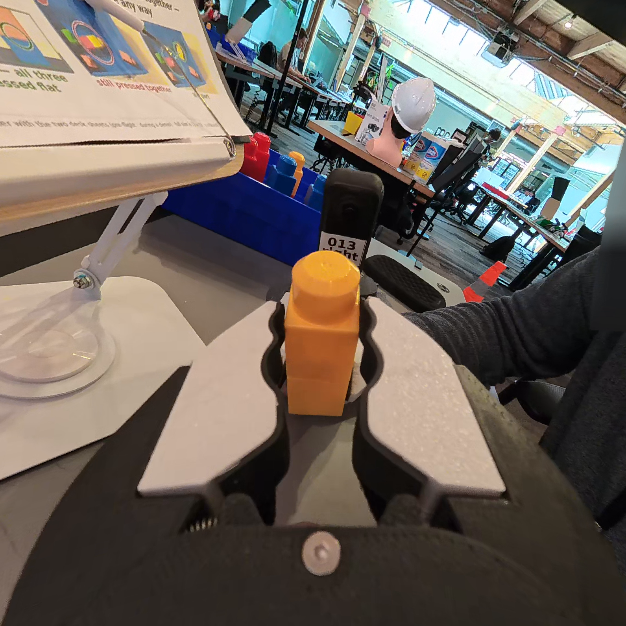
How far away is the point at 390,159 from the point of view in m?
1.70

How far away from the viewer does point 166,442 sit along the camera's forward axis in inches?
2.73

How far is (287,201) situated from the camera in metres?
0.45

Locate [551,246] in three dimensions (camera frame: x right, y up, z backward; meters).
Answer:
(2.804, 0.776, -3.686)

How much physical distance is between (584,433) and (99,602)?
0.44 meters

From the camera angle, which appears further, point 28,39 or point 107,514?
point 28,39

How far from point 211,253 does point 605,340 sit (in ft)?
1.63

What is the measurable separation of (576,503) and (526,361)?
0.45m

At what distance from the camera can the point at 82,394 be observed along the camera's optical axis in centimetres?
23.4

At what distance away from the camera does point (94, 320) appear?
11.15 inches

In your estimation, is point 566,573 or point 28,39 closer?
point 566,573

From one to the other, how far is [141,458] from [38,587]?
23 millimetres

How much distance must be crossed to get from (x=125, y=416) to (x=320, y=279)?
203 mm

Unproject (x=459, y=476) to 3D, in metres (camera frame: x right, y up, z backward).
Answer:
(0.030, -0.033, -0.061)

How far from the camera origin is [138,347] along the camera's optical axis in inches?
11.21

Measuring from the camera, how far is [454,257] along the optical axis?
13.637 feet

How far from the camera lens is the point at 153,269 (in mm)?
377

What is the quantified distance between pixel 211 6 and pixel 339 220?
380.4 centimetres

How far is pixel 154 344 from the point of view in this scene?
29.3cm

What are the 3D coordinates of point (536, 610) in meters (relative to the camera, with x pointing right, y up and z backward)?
(0.031, -0.041, -0.040)
